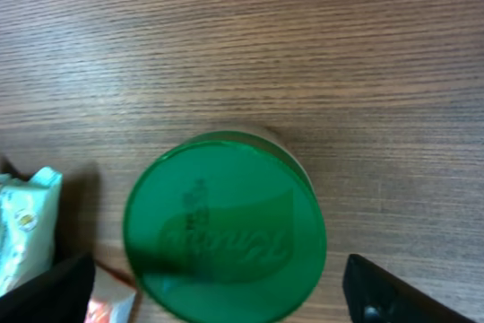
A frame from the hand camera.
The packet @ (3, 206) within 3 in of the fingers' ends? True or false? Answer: false
